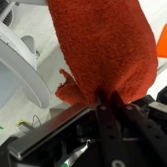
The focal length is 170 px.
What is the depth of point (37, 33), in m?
1.143
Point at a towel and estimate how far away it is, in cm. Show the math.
Location: (102, 46)
Endpoints: (62, 52), (156, 48)
Apparent size = sqrt((156 - 62)^2 + (52 - 48)^2) = 94 px
Physical size: about 9.4 cm
Depth = focal length * physical size / apparent size = 170 * 9.4 / 94 = 17.0 cm
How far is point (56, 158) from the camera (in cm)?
8.7
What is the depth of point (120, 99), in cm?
14.7
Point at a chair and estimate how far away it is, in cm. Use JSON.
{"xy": [7, 53], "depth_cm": 31.2}
